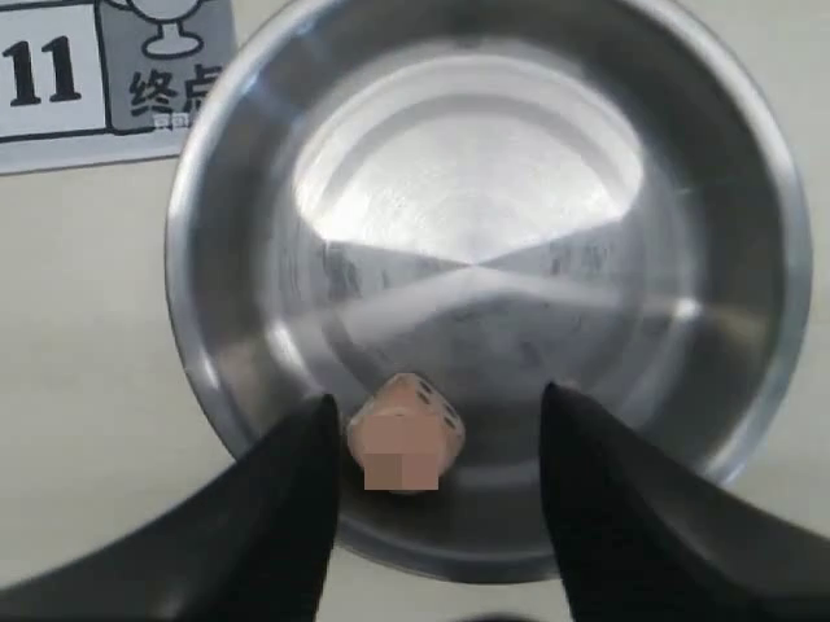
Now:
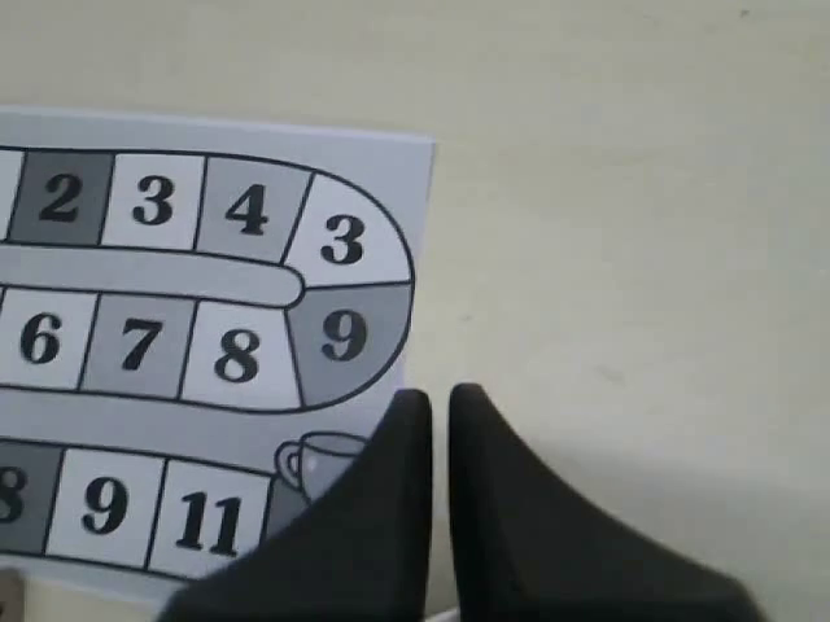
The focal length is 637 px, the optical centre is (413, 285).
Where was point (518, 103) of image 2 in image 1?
out of view
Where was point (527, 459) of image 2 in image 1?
on the gripper
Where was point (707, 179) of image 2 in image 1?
out of view
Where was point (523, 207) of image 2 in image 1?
out of view
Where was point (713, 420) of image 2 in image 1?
out of view
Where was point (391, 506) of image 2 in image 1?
on the gripper
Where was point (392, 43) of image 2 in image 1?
out of view
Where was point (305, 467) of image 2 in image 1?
out of view
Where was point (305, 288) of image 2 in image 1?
out of view
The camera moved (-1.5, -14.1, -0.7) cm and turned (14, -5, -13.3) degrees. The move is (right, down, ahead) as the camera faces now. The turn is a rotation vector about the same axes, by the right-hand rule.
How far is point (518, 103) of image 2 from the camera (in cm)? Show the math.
Match in image 1: out of view, so can't triangulate
Depth ≈ 28.3 cm
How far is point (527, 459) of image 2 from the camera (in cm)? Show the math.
Match in image 1: it moves with the camera, so can't triangulate
Depth ≈ 8.8 cm
